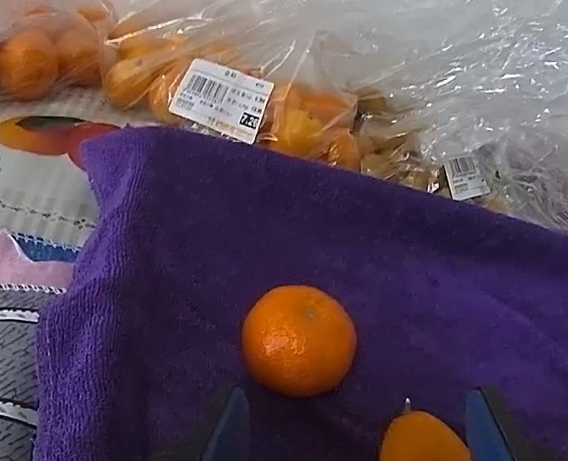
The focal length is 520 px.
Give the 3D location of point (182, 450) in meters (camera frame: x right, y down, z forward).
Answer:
(-0.020, 0.040, 0.089)

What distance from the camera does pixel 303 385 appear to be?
0.169m

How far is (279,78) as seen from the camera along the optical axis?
0.932 feet

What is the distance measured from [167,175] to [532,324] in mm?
197

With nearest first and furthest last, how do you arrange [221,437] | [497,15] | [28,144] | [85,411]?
[221,437] → [85,411] → [28,144] → [497,15]

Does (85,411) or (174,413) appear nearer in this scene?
(85,411)

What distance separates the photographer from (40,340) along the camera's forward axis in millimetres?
135

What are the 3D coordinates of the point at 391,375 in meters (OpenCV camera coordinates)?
(0.043, 0.059, 0.202)

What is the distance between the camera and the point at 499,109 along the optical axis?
299 millimetres

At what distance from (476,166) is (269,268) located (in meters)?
0.160

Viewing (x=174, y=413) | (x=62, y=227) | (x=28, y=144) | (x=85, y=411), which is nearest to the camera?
(x=85, y=411)

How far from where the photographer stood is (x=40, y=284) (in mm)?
182

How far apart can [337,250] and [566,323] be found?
0.146 m

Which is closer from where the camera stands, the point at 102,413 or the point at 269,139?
the point at 102,413

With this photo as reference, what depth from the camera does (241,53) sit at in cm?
29.3

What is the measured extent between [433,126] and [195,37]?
151mm

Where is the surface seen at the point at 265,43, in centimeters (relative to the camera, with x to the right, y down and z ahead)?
(-1.3, -10.9, 29.3)

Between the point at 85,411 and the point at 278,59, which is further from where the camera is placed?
the point at 278,59

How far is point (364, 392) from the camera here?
0.626ft

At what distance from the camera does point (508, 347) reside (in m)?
0.238

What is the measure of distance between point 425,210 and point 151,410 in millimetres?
176

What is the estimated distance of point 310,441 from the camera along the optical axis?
0.167 meters

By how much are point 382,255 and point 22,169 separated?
18.3 cm
